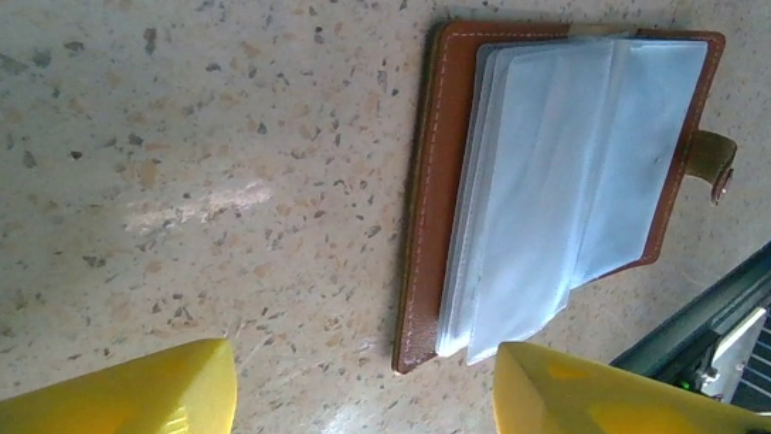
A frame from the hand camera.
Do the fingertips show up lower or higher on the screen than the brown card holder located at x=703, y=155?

lower

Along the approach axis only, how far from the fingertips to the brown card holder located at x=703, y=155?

~14.2 cm

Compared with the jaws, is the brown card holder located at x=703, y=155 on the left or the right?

right

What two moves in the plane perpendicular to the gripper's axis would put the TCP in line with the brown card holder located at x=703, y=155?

right by 14.3 cm, down by 2.8 cm

